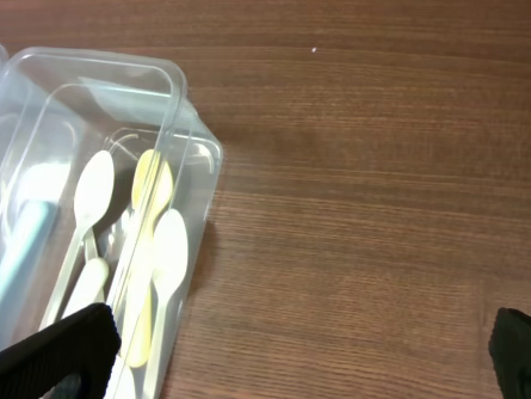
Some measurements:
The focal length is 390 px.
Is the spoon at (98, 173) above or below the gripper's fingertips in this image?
above
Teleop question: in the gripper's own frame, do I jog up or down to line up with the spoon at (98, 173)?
down
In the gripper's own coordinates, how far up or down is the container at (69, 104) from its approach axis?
up: 0.003 m
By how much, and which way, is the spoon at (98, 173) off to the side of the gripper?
left: 0.163 m
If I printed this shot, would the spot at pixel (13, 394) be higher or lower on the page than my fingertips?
lower
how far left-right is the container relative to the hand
left: 0.180 m
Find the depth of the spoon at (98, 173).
0.305 m
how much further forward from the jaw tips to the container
0.220 m
